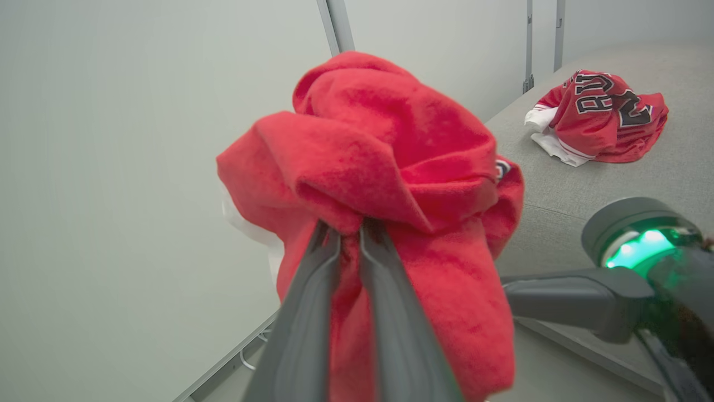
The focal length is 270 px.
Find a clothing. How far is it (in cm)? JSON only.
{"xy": [596, 123], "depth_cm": 37.4}
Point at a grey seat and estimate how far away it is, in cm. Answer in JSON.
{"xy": [544, 229], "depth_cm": 38.8}
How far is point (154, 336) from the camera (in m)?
0.519
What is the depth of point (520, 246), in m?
0.419
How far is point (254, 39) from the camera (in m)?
0.525
